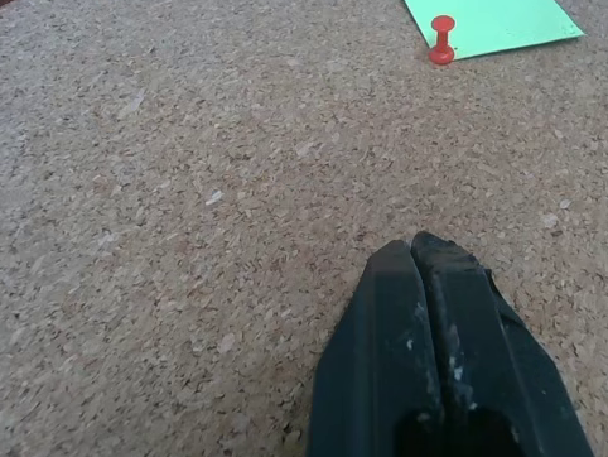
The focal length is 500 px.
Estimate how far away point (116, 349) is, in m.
0.091
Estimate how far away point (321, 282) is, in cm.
10.1
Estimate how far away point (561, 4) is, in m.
0.172
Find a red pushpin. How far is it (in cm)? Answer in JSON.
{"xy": [442, 53], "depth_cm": 14.6}
